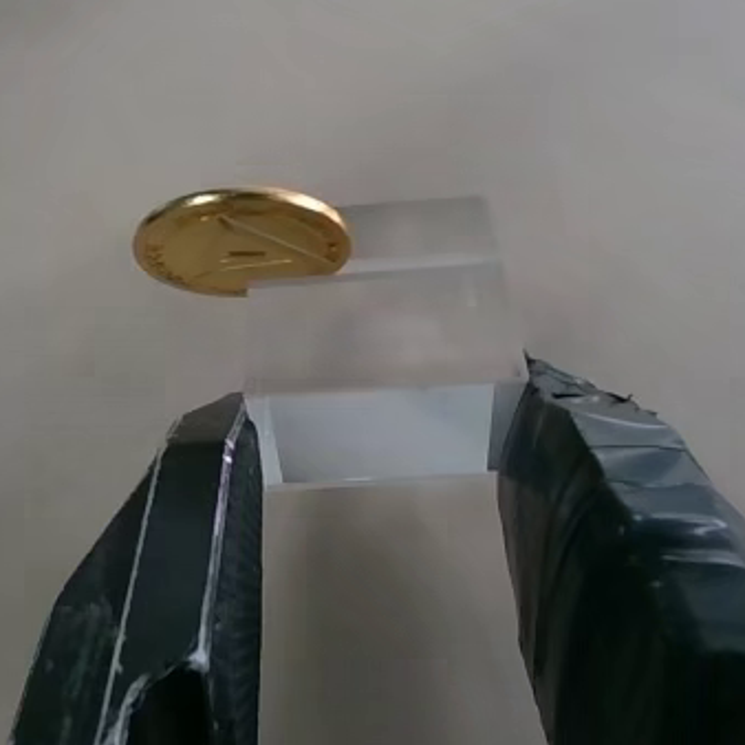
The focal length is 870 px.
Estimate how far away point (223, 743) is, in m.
0.063
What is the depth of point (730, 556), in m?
0.063
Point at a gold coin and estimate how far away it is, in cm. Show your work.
Location: (225, 241)
Opposite edges: (135, 241), (349, 241)
Apparent size = 349 − 135 = 214 px
Actual size ≈ 2.6 cm
Distance = focal length × actual size / apparent size = 870 × 2.6 / 214 = 10.6 cm
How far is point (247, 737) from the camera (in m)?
0.071
